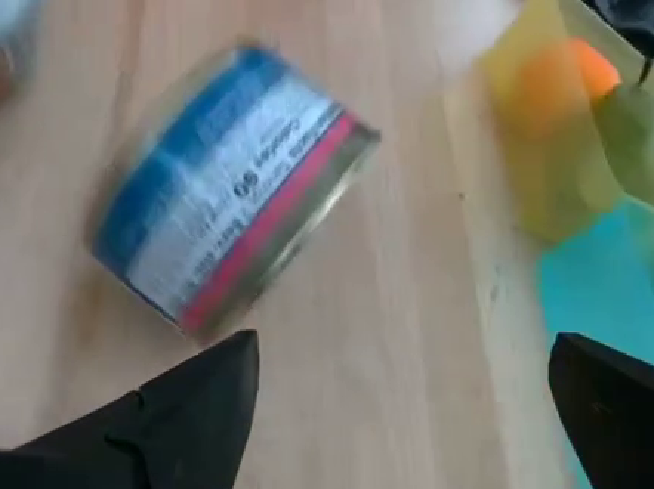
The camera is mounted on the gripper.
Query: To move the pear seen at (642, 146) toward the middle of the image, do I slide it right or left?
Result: left
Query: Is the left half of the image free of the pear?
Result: yes
